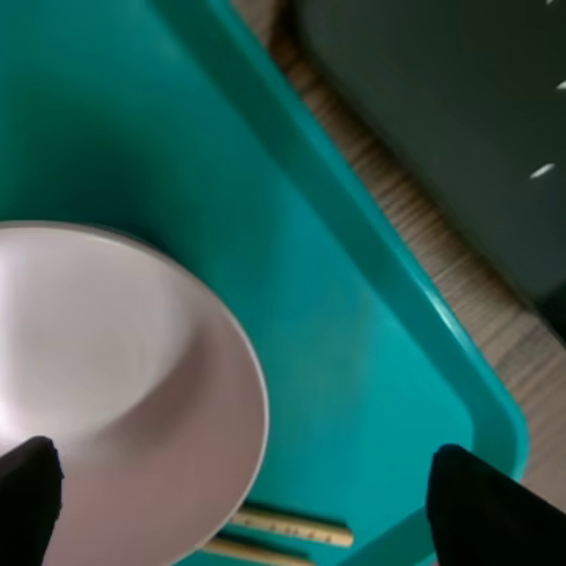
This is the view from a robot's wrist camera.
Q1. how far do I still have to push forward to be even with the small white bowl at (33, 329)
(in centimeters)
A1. 7.8 centimeters

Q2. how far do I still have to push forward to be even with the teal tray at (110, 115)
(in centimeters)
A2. 9.4 centimeters

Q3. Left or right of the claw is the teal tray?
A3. left

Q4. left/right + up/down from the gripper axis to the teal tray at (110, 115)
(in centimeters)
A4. 4.2 centimeters left / 5.0 centimeters up

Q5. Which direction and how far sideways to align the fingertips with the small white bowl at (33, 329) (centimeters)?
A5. 7.2 centimeters left

